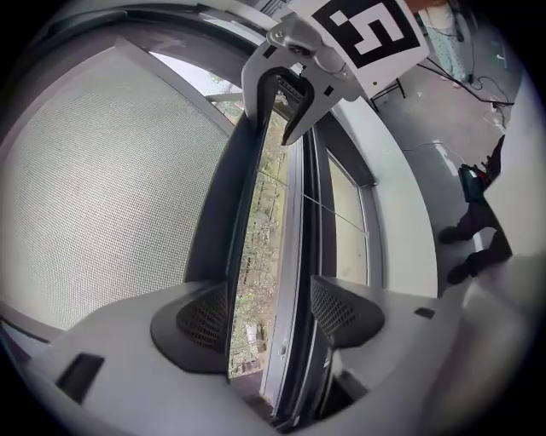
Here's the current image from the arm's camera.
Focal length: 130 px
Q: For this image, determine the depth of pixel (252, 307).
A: 136.8 cm
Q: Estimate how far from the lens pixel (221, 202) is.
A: 9.9 cm
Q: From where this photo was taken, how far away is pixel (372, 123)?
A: 81.0 cm
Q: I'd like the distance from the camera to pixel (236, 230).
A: 10.2 cm
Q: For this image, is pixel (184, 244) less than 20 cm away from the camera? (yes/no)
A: no
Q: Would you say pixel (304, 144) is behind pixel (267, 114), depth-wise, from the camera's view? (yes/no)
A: yes
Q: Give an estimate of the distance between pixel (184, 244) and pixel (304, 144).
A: 41.3 cm
